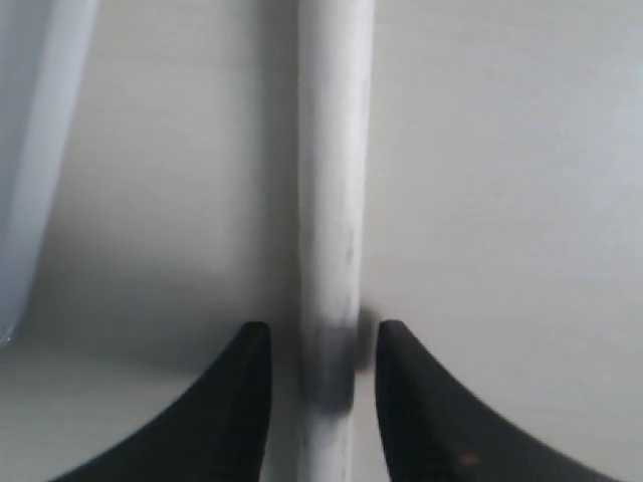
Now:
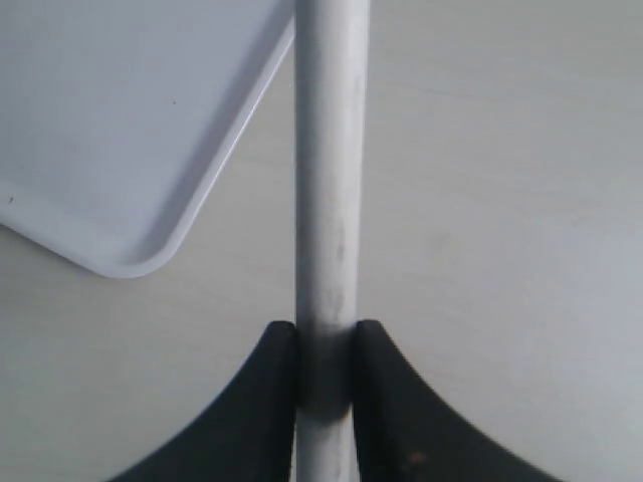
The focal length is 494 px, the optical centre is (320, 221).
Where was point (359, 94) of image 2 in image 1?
moved
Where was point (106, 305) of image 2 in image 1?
out of view
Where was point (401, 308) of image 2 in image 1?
[536, 354]
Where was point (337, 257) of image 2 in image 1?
moved
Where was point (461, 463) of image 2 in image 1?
on the gripper
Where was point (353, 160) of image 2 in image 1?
moved
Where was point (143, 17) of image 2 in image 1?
out of view
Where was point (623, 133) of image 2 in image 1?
out of view
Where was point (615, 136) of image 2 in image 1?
out of view
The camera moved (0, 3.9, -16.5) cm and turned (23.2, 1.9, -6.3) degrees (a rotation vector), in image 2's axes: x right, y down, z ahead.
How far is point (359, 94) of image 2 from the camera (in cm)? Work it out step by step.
Match in image 1: it moved, so can't triangulate
Estimated depth ≈ 9.7 cm
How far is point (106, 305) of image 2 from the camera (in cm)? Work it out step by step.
Match in image 1: out of view, so can't triangulate
Estimated depth ≈ 26.1 cm
